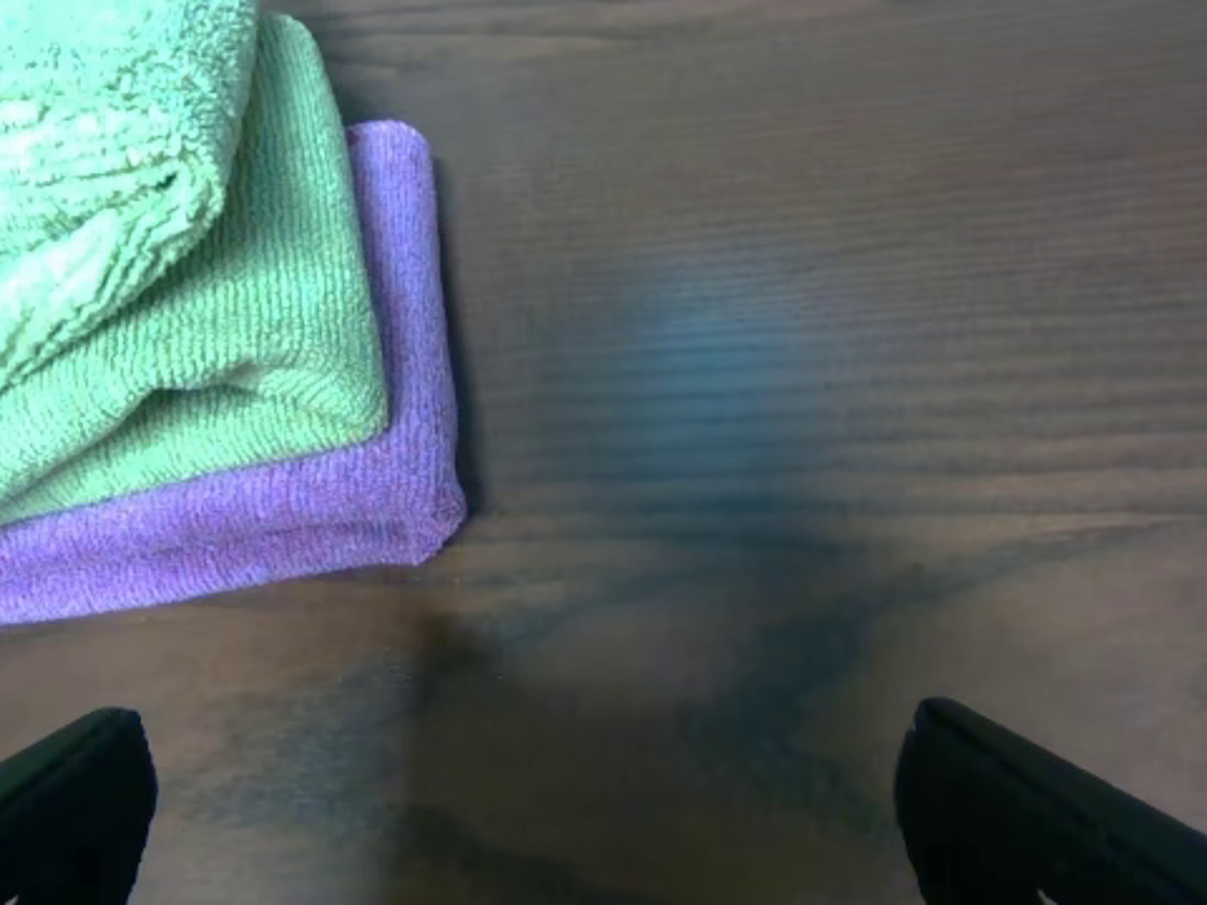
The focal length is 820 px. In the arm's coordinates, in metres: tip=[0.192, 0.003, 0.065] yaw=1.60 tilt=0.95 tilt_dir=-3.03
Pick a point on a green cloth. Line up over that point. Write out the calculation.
Green cloth: pixel (220, 378)
Spot straight below the gripper: (544, 802)
Gap right in the image ≈ -0.055 m
Gap up in the image ≈ 0.067 m
Image right, in the arm's axes = (cos(yaw), sin(yaw)) = (cos(1.60), sin(1.60)) = (-0.029, 1.000)
Image up, in the arm's axes = (-sin(yaw), cos(yaw)) = (-1.000, -0.029)
Move = gap right × image right + gap up × image up = -0.055 × (-0.029, 1.000) + 0.067 × (-1.000, -0.029) = (-0.065, -0.057) m
New position = tip + move = (0.192, 0.003) + (-0.065, -0.057) = (0.127, -0.054) m
Distance to move = √((-0.065)² + (-0.057)²) = 0.086 m
Lined up before the move (within 0.02 m)? 0.086 ≥ 0.02, so no
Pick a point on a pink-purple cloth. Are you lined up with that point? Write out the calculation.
Pink-purple cloth: pixel (348, 506)
Spot straight below the gripper: (544, 802)
Gap right in the image ≈ -0.039 m
Gap up in the image ≈ 0.055 m
Image right, in the arm's axes = (cos(yaw), sin(yaw)) = (cos(1.60), sin(1.60)) = (-0.029, 1.000)
Image up, in the arm's axes = (-sin(yaw), cos(yaw)) = (-1.000, -0.029)
Move = gap right × image right + gap up × image up = -0.039 × (-0.029, 1.000) + 0.055 × (-1.000, -0.029) = (-0.054, -0.041) m
New position = tip + move = (0.192, 0.003) + (-0.054, -0.041) = (0.138, -0.038) m
Distance to move = √((-0.054)² + (-0.041)²) = 0.068 m
Lined up (within 0.02 m)? 0.068 ≥ 0.02, so no
